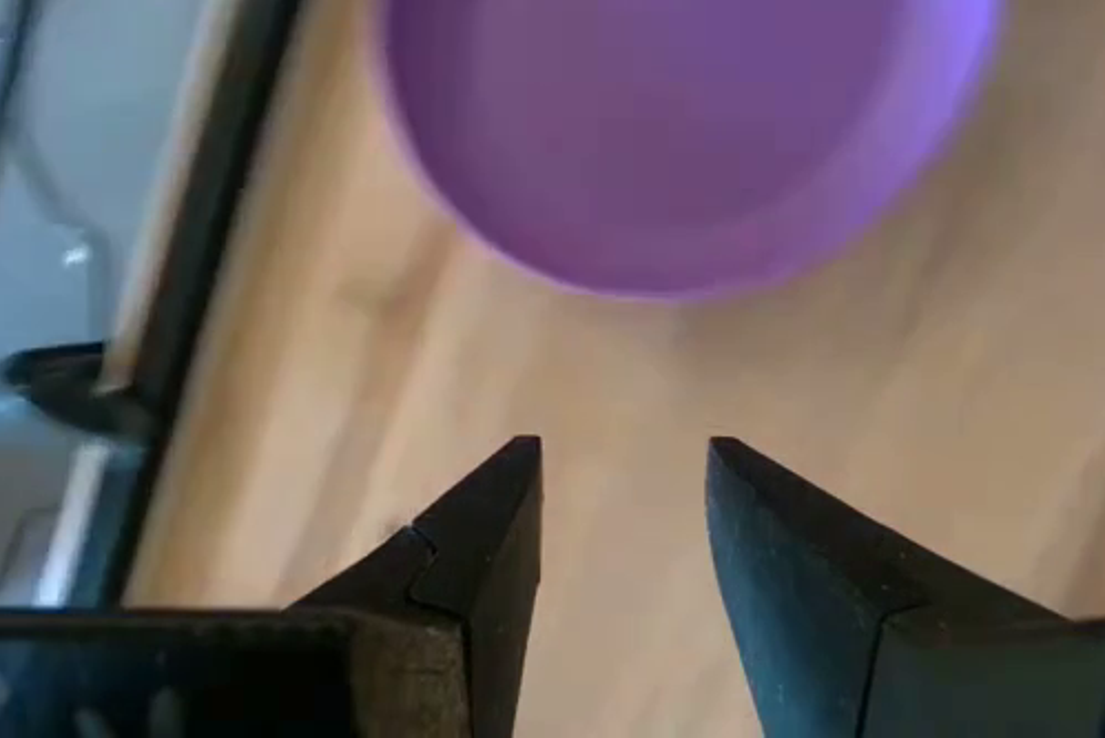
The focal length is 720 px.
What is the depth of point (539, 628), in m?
0.28
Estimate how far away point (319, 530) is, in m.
0.30
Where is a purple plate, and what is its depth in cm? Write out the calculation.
Position in the image: (678, 98)
Edge pixels: (399, 119), (955, 119)
Apparent span = 955 - 399 = 556 px
Physical span ≈ 17.8 cm
Depth = focal length * physical span / apparent span = 720 * 17.8 / 556 = 23.1 cm
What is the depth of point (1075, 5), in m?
0.21
